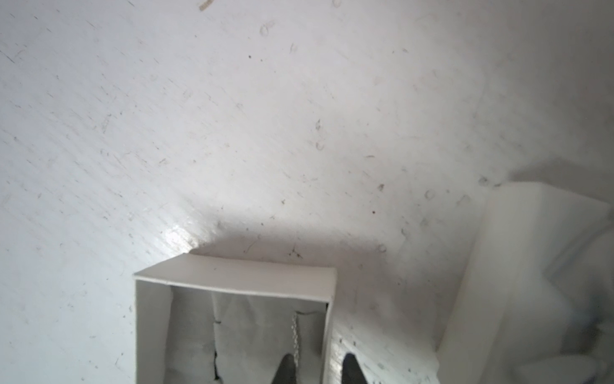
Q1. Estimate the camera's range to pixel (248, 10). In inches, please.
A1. about 4.9 inches

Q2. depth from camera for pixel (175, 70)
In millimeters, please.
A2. about 129 millimeters

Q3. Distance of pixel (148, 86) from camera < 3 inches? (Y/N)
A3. N

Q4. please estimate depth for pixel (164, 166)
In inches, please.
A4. about 5.2 inches

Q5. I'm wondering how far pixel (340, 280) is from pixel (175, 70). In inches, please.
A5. about 4.4 inches

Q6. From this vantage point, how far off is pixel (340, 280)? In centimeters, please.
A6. about 12.3 centimeters

